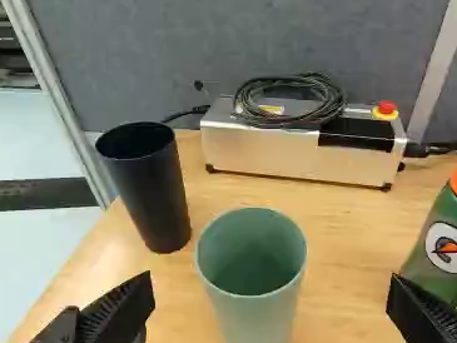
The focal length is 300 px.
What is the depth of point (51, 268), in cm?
125.2
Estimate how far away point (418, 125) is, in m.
0.670
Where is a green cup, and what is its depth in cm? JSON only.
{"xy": [251, 249], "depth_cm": 29.2}
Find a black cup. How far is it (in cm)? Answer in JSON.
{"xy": [150, 140], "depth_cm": 38.8}
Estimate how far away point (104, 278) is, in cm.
40.2
